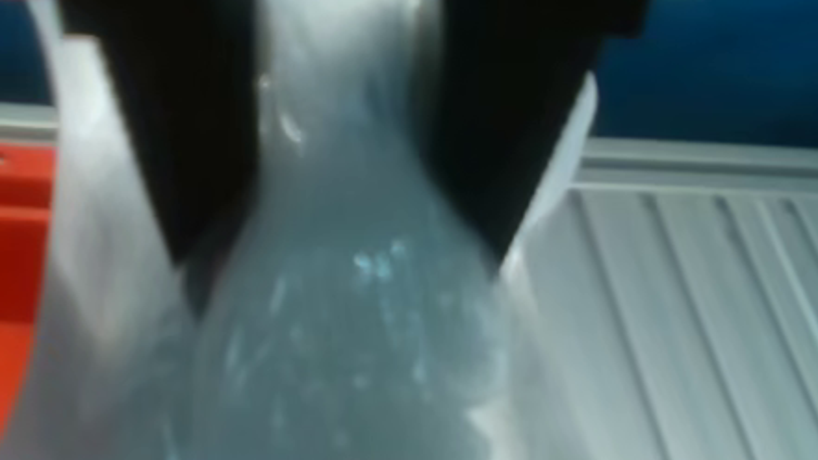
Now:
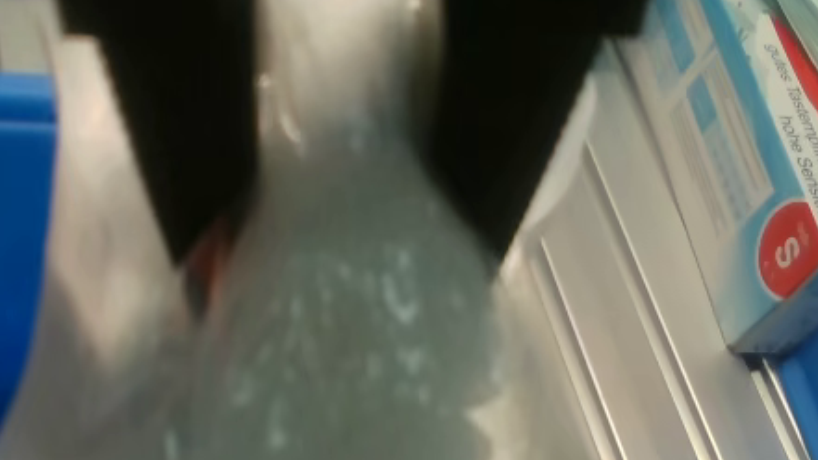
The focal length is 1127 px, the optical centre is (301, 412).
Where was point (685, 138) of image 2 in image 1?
out of view
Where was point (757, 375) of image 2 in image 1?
out of view
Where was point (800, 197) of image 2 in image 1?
out of view
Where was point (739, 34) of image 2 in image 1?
out of view
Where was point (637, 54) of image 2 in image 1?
out of view
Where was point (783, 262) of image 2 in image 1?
out of view
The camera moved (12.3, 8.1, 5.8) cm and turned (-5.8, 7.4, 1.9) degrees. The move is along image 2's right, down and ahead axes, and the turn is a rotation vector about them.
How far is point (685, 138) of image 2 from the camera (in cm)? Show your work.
In image 1: out of view, so can't triangulate
Estimated depth: about 46.5 cm
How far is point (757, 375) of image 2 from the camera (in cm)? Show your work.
In image 1: out of view, so can't triangulate
Estimated depth: about 43.4 cm
